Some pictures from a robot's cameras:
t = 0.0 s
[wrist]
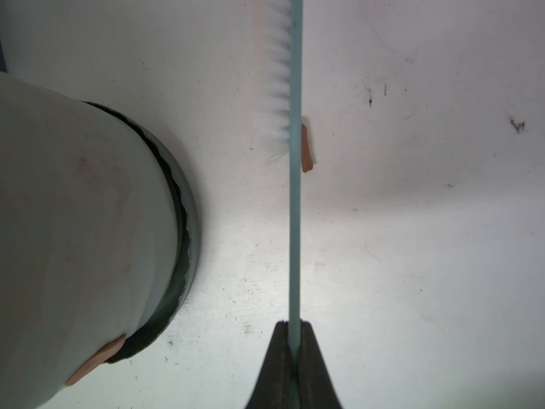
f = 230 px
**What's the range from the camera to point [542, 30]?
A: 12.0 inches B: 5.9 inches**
B

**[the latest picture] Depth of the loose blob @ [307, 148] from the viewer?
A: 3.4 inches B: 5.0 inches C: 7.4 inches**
C

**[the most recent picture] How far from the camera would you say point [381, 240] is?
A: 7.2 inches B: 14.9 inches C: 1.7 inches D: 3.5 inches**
A

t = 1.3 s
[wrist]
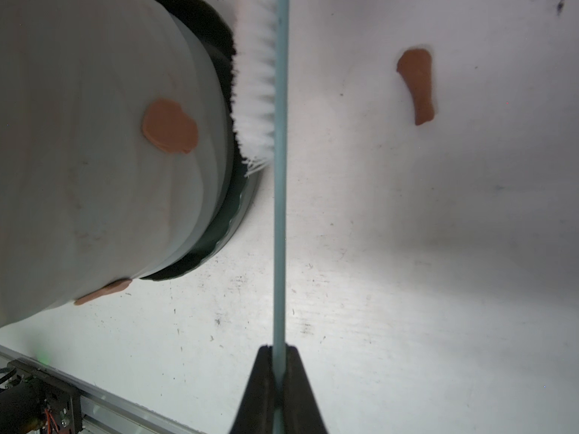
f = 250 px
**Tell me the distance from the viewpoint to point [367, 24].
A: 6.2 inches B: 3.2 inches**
A

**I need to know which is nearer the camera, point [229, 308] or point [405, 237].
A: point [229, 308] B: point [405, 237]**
B

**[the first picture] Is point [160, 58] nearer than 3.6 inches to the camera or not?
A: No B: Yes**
A

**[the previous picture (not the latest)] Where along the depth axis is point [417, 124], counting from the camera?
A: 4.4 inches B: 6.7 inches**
B

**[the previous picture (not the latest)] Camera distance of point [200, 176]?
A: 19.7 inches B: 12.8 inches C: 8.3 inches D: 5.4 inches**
C

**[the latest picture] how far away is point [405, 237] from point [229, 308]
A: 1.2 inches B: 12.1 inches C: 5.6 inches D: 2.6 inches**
C

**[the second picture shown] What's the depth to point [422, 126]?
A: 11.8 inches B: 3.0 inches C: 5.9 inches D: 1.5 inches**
C

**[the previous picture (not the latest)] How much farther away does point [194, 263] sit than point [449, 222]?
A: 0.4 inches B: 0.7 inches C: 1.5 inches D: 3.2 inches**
C

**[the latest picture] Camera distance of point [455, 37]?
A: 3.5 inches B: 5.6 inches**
B

